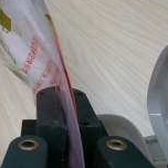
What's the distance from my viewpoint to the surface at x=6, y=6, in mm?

122 millimetres

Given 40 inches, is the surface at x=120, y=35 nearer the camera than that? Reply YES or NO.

YES

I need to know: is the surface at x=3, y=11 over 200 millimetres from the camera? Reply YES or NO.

NO

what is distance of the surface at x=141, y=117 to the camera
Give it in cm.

31.7 centimetres

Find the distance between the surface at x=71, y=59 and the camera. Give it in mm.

395 millimetres

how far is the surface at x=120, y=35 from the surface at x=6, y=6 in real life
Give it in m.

0.320 metres

